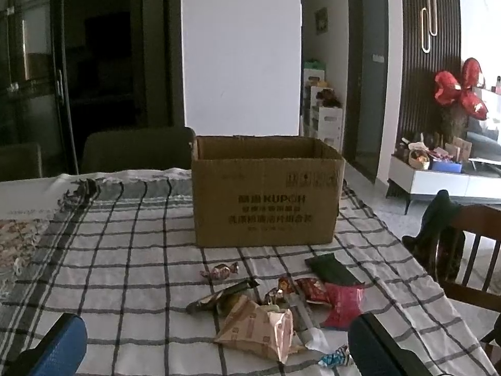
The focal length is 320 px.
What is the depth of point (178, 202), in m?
0.68
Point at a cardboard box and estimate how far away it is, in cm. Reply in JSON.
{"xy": [274, 190], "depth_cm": 45.8}
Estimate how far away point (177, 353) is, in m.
0.32
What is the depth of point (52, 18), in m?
1.32
